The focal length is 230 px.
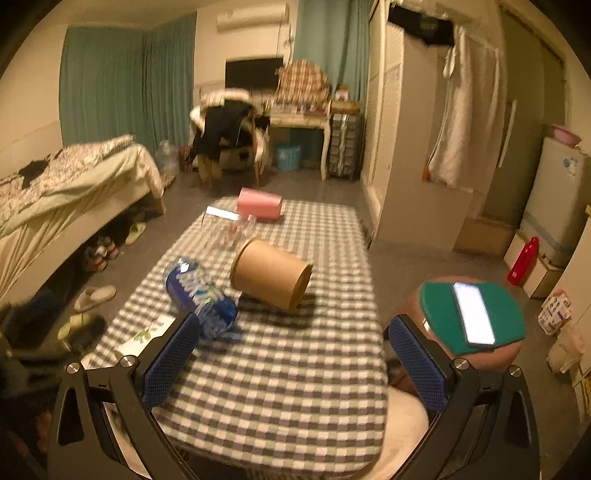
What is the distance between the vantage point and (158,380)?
0.06m

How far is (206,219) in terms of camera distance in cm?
52.2

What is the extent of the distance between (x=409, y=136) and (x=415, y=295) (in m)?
0.98

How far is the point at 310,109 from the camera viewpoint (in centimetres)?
201.1

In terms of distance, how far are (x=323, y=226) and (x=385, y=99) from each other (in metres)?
1.61

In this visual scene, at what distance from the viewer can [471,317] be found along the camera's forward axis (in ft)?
1.07

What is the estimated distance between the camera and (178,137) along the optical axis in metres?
2.78

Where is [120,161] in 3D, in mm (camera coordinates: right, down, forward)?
(-1078, -537, 1023)

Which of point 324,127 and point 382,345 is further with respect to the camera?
point 324,127

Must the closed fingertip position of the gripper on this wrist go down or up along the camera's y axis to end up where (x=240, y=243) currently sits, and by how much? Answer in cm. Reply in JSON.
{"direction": "up", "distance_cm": 4.6}

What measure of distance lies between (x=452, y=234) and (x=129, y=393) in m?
1.67

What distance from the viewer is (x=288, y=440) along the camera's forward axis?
0.16 m

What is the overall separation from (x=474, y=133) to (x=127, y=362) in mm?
1499

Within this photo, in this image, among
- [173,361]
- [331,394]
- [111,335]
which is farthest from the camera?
[111,335]

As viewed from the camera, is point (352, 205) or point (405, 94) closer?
point (405, 94)

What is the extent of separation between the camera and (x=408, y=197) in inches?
47.51

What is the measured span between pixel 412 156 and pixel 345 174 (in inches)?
50.04

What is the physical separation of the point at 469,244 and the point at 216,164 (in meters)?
2.20

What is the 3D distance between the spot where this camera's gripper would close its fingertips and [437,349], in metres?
0.08

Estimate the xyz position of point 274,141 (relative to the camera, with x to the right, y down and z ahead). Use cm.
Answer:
(-25.1, -129.9, 255.2)

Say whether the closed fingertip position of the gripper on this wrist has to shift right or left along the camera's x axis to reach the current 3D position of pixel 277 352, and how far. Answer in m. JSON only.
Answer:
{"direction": "left", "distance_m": 0.022}

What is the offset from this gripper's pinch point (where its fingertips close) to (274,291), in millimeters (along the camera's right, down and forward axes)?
(-27, 17, 149)

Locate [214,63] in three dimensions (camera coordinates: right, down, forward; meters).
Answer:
(-1.045, -2.384, 2.083)

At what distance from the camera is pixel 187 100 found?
96.83 inches

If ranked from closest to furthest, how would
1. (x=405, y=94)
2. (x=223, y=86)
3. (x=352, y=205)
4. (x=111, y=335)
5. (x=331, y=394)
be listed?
1. (x=331, y=394)
2. (x=111, y=335)
3. (x=405, y=94)
4. (x=352, y=205)
5. (x=223, y=86)

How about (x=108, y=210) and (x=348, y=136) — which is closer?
(x=108, y=210)

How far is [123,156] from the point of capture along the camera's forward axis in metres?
1.04
